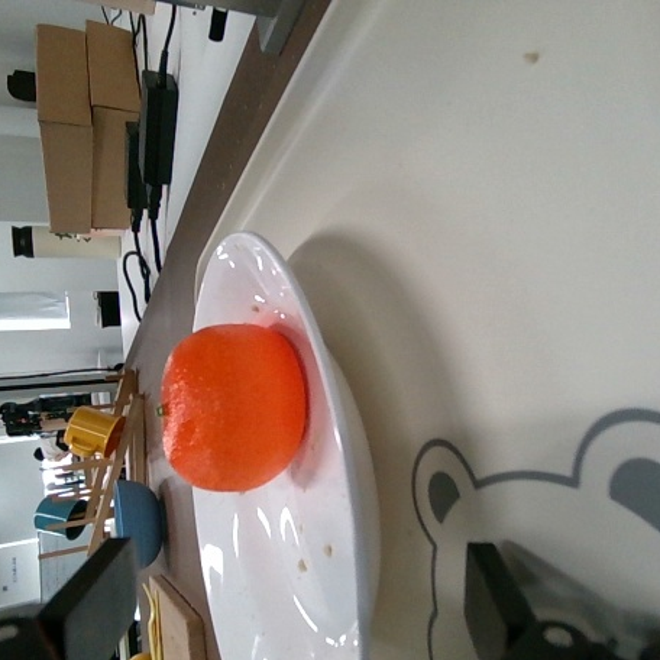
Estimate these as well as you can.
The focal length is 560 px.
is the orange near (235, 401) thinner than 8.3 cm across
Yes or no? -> yes
